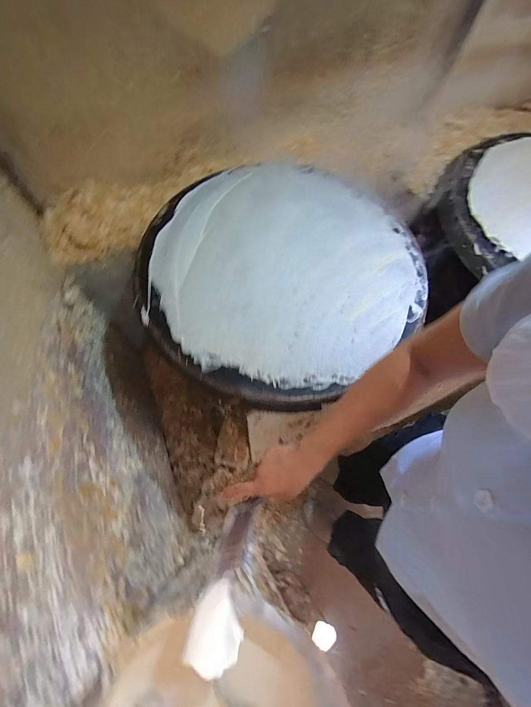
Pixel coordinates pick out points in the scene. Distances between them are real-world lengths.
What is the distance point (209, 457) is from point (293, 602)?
1.922 ft

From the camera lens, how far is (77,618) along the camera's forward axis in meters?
0.40

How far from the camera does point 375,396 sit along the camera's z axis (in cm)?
37.5

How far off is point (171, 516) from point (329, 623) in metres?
0.70

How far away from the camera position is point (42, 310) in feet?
2.08

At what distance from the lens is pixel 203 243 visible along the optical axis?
0.67 metres

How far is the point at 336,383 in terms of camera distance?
555mm

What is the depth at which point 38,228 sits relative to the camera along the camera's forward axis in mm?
752

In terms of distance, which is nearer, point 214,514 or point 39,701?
point 39,701

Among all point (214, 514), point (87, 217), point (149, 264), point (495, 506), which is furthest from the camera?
point (214, 514)

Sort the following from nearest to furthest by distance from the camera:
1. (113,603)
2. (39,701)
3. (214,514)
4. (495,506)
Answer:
(495,506) → (39,701) → (113,603) → (214,514)

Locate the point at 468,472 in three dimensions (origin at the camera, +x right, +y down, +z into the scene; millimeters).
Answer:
(162, 94, 236)

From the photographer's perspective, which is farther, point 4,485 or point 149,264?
point 149,264

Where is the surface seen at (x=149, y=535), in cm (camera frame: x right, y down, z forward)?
(-28.2, 44.2, 71.8)

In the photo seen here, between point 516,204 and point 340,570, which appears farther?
point 340,570

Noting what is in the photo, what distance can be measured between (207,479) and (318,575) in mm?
550

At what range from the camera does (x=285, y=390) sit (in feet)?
1.79

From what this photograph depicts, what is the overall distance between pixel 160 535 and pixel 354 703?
89.6 centimetres

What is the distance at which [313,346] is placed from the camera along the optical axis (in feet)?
1.89

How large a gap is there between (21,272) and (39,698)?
0.67 m

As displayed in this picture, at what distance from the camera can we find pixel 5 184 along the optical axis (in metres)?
0.67

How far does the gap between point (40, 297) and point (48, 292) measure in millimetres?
51

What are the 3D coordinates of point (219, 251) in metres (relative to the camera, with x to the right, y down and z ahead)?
(-0.102, -0.225, 0.653)
